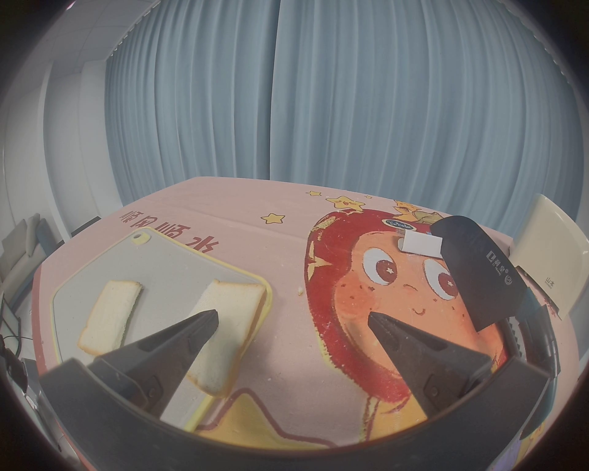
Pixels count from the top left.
**Question:** For my depth test, please say which of the surface at x=290, y=180 and the surface at x=167, y=154 is the farther object.
**Answer:** surface at x=167, y=154

**Question:** Give the depth of the surface at x=431, y=167 relative to the camera. Give it in inches. Leave out the unit.
**Answer:** 25.6

**Question:** Tell me which of the surface at x=420, y=222 and the surface at x=230, y=175 sits nearer to the lens.
**Answer:** surface at x=420, y=222

**Question:** In this picture, how far from the camera is the surface at x=196, y=325? Give it in inches. Leave out the unit.
**Answer:** 2.8

**Question:** Could you estimate how far the surface at x=336, y=266 is from the camera? Give it in inches. Leave out the unit.
**Answer:** 6.3

